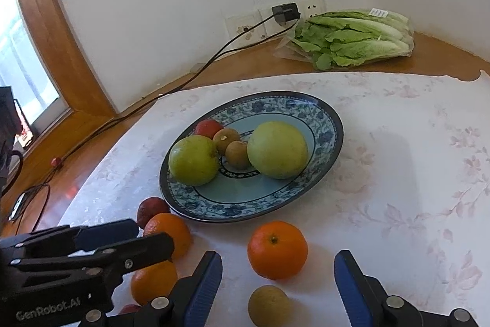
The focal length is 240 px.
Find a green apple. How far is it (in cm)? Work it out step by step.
Location: (192, 159)
Edge pixels: (193, 135), (193, 186)
Apparent size = 186 - 135 = 51 px
Real size ≈ 4.2 cm
Depth = focal length · real size / apparent size = 240 · 4.2 / 51 = 19.8 cm
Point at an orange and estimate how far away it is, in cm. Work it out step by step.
Location: (277, 249)
Edge pixels: (251, 237), (304, 264)
Apparent size = √((304 - 251)² + (264 - 237)²) = 59 px
Real size ≈ 3.4 cm
Depth = focal length · real size / apparent size = 240 · 3.4 / 59 = 13.8 cm
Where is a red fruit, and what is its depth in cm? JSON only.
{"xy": [208, 127], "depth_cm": 22.4}
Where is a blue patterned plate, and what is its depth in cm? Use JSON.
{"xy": [236, 196], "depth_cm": 19.2}
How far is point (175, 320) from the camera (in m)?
0.067
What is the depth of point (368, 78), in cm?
28.5
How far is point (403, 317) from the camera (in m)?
0.065
